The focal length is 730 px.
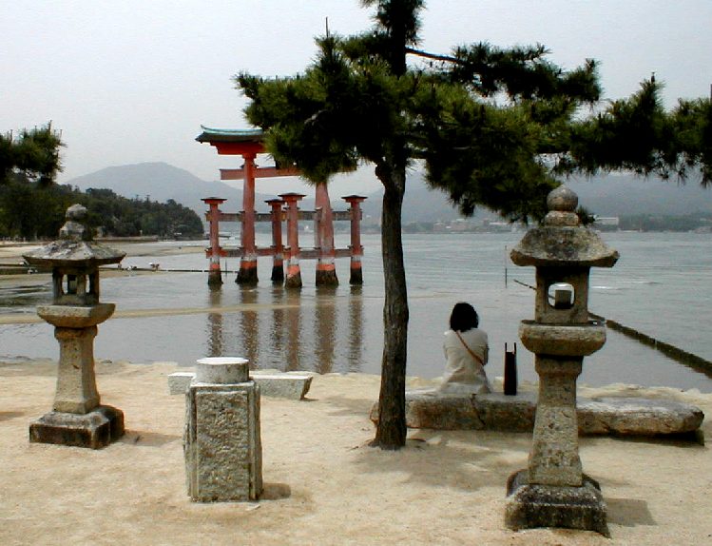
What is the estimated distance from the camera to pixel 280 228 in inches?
1411

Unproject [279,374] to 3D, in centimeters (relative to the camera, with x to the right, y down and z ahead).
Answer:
(-95, 125, 905)

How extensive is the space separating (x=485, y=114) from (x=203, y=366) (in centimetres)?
265

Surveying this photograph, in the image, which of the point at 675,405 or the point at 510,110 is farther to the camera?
the point at 675,405

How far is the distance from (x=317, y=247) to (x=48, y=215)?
41700mm

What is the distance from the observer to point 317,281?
3284cm

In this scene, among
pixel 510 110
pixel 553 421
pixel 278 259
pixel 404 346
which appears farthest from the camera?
pixel 278 259

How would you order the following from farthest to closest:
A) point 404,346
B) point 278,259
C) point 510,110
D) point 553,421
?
point 278,259, point 404,346, point 510,110, point 553,421

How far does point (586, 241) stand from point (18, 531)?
12.9 ft

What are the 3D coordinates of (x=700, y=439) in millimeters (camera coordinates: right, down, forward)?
(3115, 1510, 6617)

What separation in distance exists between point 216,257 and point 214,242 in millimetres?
727

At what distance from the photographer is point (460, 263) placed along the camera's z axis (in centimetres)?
6394

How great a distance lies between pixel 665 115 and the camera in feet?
20.8

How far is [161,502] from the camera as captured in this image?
500cm

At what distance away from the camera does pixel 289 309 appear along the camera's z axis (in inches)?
904

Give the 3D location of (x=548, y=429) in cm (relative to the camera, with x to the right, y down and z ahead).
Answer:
(120, 97, 454)

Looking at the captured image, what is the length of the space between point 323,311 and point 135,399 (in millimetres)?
14223

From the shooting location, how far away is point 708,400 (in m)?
8.82

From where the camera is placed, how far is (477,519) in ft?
15.2

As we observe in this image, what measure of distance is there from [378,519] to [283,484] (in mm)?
992

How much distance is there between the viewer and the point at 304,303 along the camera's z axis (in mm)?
25047

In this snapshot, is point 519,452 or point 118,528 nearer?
point 118,528

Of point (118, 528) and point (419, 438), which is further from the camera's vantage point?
point (419, 438)
